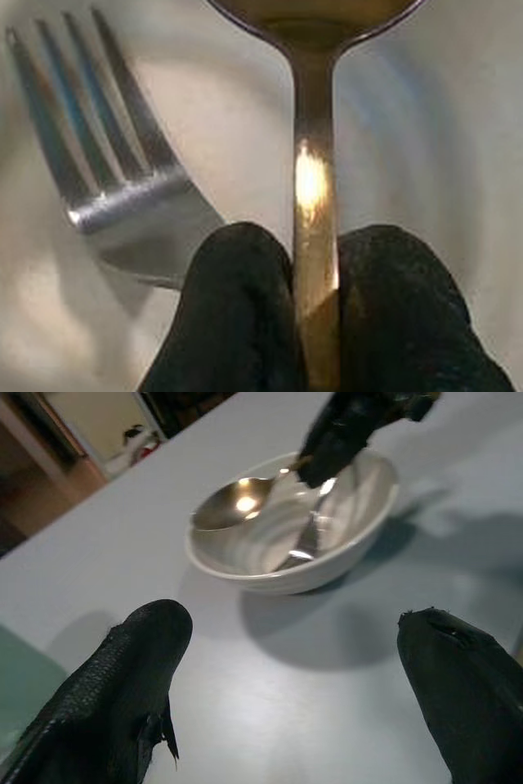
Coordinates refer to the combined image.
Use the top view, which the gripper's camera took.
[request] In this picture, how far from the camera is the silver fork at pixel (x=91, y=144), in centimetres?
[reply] 14.3 cm.
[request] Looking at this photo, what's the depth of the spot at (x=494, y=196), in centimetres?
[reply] Around 14.4 cm.
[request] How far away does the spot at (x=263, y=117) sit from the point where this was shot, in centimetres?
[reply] It's roughly 15.6 cm from the lens.
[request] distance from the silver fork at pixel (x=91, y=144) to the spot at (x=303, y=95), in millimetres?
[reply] I get 50 mm.
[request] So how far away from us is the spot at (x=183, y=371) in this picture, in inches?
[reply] About 2.7 in.
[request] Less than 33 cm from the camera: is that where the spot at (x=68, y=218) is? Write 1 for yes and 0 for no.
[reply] 1
